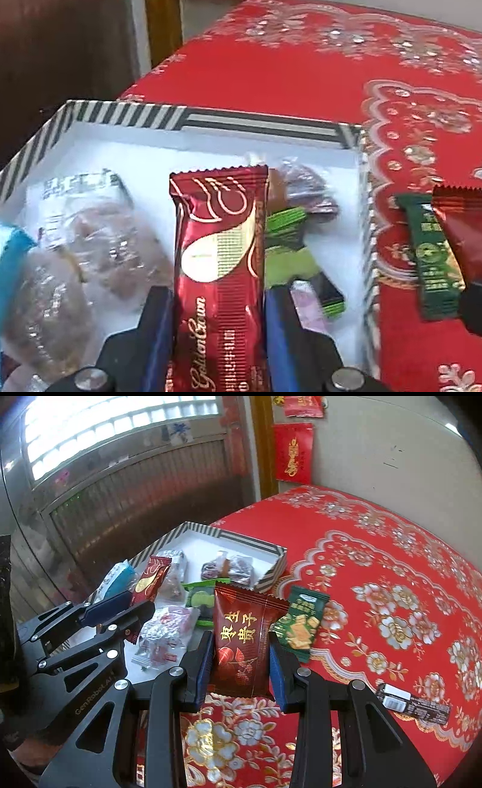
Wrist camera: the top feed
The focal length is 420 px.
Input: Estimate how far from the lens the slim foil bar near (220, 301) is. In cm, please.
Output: I'd say 11.8 cm.
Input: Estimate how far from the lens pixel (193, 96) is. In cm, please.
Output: I'd say 38.1 cm.
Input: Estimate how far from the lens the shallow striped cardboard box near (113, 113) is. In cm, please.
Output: I'd say 30.3 cm.
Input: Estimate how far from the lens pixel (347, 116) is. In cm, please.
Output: I'd say 36.3 cm.
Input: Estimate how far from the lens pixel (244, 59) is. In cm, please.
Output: I'd say 45.1 cm.
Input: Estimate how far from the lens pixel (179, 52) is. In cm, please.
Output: I'd say 46.9 cm.
